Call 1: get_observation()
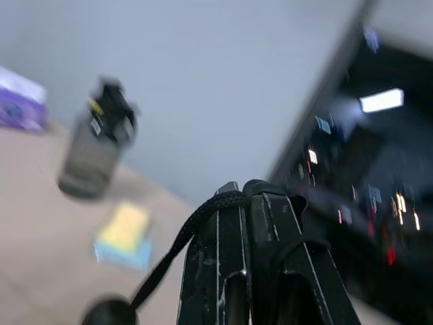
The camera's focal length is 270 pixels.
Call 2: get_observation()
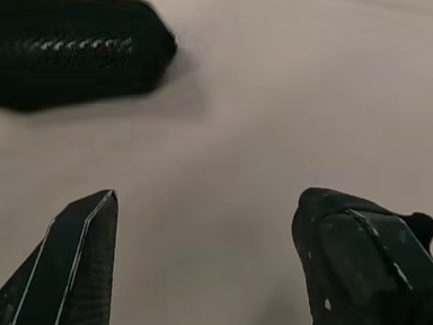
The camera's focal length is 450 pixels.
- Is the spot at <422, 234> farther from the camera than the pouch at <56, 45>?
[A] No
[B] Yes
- A
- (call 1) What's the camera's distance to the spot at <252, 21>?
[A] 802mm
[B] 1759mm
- A
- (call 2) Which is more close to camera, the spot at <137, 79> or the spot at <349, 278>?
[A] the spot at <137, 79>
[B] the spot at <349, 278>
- B
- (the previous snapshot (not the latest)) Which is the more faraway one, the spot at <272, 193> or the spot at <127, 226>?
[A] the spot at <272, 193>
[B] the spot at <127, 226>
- B
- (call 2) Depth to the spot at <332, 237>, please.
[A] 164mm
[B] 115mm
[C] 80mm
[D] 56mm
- C
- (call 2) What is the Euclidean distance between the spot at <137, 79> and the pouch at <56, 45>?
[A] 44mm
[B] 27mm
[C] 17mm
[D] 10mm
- A
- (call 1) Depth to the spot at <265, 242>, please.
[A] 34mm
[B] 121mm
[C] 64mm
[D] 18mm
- C
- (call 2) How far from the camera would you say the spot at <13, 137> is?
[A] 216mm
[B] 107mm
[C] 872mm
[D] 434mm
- A
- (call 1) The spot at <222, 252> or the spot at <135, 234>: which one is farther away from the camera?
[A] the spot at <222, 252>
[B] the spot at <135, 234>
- B
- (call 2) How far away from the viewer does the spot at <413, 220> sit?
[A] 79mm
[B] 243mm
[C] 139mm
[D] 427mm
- A
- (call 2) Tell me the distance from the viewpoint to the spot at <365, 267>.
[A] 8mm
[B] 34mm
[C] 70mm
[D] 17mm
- C
